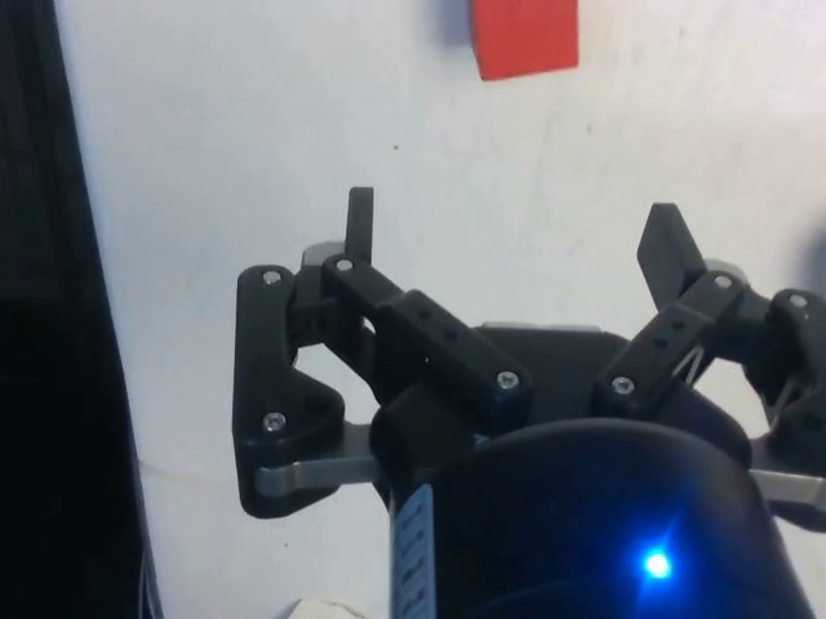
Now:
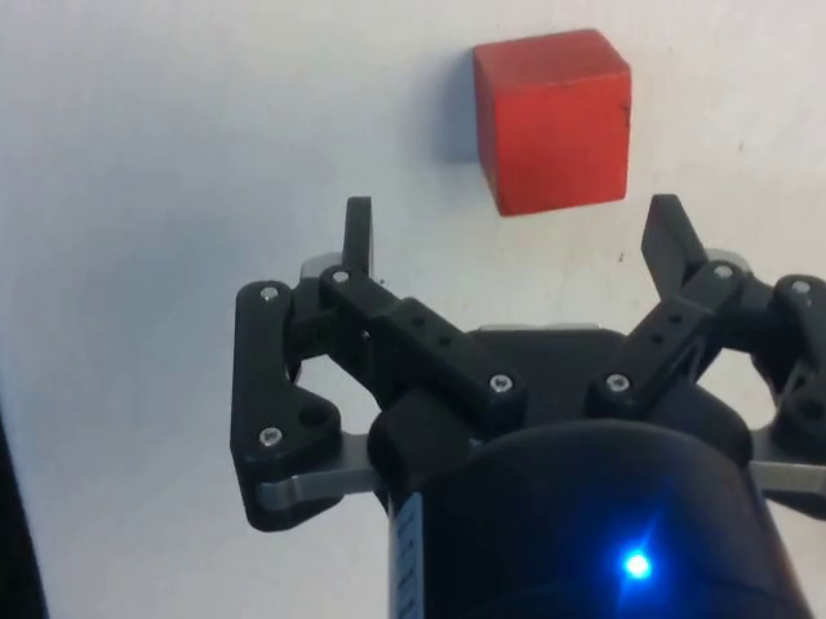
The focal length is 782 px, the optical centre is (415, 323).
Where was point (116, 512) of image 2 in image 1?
[187, 345]
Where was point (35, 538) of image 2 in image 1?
[122, 366]
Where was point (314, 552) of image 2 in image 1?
[343, 387]
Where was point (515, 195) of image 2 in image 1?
[491, 63]
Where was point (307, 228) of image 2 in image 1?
[335, 101]
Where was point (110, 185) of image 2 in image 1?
[184, 63]
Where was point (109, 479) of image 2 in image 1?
[181, 315]
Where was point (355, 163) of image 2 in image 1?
[372, 45]
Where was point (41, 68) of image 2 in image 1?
out of view
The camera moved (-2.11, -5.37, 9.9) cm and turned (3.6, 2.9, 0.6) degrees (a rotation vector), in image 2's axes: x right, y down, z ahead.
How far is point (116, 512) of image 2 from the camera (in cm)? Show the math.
Match in image 1: (187, 345)
Lens distortion: small
Without the rotation = (187, 345) rotated by (-3.6, -2.9, -0.6) degrees = (143, 398)
Disparity in y = 398 − 512 = -114 px
Pixels from centre = 398 − 323 = 75 px
Depth = (focal length × move down − pixels from centre × move ahead) ÷ disparity = (782 × (-5.37) − 75 × 9.9) ÷ (-114) = (-4199.34 − 742.5) ÷ (-114) = -4941.84 ÷ (-114) = 43.3 cm
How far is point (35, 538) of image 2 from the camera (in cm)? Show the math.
Match in image 1: (122, 366)
Lens distortion: small
Without the rotation = (122, 366) rotated by (-3.6, -2.9, -0.6) degrees = (75, 420)
Disparity in y = 420 − 538 = -118 px
Pixels from centre = 420 − 323 = 97 px
Depth = (focal length × move down − pixels from centre × move ahead) ÷ disparity = (782 × (-5.37) − 97 × 9.9) ÷ (-118) = (-4199.34 − 960.3) ÷ (-118) = -5159.64 ÷ (-118) = 43.7 cm
